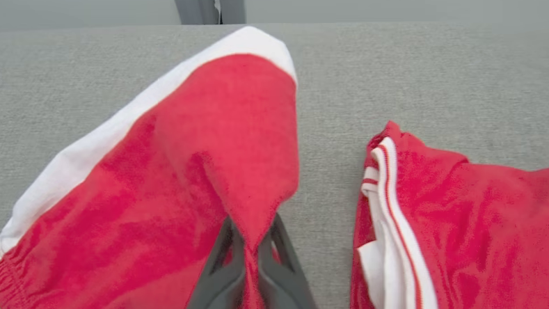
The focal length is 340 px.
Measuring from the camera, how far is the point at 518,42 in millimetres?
314

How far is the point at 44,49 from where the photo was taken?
32.0 cm

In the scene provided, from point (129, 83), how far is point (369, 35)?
21.2cm

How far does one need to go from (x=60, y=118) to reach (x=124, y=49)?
92mm

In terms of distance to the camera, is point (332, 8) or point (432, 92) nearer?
point (432, 92)

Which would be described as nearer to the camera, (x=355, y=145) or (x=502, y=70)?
(x=355, y=145)

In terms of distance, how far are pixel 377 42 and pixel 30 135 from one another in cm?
29.4

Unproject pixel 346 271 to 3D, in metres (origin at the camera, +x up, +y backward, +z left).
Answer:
(-0.067, -0.194, -0.041)

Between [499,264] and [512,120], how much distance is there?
0.14 meters

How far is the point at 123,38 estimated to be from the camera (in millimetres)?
328

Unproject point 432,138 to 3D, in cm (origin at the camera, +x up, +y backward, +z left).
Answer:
(1.0, -24.6, -10.8)

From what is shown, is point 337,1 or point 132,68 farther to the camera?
point 337,1

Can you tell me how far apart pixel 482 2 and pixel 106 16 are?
0.64 meters

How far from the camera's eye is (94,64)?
30.3 cm

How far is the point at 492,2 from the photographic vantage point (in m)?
0.58

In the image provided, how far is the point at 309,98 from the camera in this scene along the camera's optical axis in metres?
0.27

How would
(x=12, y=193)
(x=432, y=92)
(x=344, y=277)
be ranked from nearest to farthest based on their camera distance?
(x=344, y=277) < (x=12, y=193) < (x=432, y=92)

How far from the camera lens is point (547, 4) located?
562 millimetres

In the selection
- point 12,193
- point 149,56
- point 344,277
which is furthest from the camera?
point 149,56

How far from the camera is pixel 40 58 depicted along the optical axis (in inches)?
12.29

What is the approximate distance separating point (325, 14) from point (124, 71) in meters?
0.41

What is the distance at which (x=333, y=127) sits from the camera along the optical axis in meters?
0.25

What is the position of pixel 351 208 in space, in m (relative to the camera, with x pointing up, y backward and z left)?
(-0.034, -0.216, -0.048)
